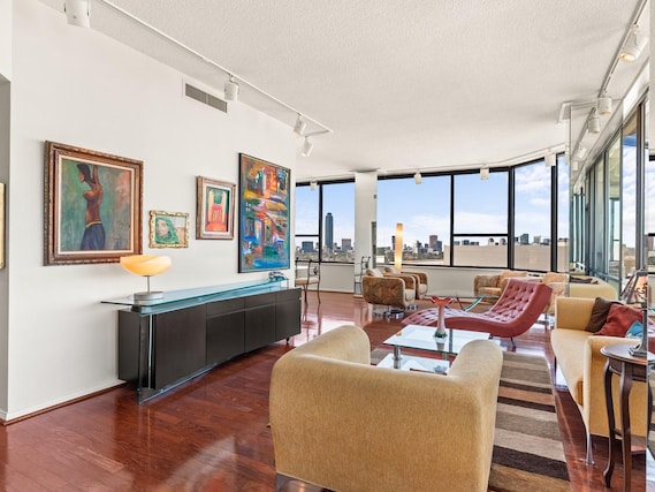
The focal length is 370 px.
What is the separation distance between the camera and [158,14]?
9.22 ft

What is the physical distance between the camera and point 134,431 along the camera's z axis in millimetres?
2501

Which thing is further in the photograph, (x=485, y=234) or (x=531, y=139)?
(x=485, y=234)

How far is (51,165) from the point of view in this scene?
9.20 ft

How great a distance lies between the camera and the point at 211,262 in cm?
416

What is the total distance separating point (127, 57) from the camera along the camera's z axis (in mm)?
3308

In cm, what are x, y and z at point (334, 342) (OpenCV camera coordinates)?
(4, 54, 204)

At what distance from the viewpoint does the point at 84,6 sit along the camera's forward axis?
8.18 ft

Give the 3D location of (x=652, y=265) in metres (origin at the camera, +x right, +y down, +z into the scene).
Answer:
(1.12, 0.07, 1.23)

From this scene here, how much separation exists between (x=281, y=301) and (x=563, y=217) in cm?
477

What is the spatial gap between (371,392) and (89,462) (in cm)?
180

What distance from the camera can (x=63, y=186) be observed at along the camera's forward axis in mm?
2894

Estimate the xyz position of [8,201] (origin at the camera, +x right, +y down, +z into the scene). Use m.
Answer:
(-2.20, -0.31, 2.64)

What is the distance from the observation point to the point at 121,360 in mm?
3250

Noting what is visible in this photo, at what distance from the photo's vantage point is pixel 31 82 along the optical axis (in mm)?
2718

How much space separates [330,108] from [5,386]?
4.07m

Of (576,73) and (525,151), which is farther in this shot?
(525,151)

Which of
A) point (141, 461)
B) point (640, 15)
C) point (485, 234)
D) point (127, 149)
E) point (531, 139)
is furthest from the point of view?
point (485, 234)

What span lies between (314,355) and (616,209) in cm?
318

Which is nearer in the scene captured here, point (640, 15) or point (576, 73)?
point (640, 15)

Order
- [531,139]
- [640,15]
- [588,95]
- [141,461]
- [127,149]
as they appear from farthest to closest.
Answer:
[531,139] → [588,95] → [127,149] → [640,15] → [141,461]

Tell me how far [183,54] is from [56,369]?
2.82 metres

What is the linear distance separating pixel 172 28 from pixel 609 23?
3402 mm
